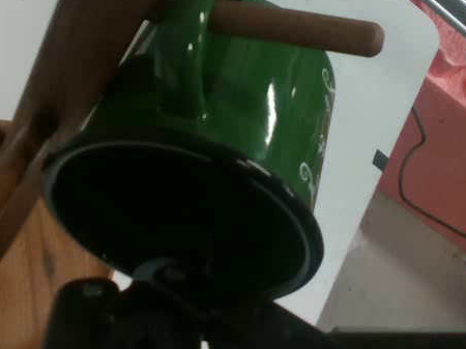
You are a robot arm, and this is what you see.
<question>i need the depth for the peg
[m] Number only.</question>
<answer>0.164</answer>
